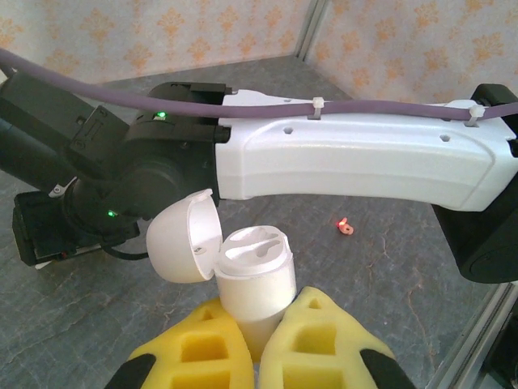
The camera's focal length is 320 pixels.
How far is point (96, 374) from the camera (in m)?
0.30
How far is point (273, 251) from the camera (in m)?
0.08
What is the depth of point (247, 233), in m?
0.09
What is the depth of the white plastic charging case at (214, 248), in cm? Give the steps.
True size ≈ 3.8 cm
Endpoints: (168, 207), (284, 310)
Apparent size = √((284 − 168)² + (310 − 207)²) = 155 px
Depth = focal length × true size ÷ apparent size = 320 × 3.8 ÷ 155 = 7.8 cm
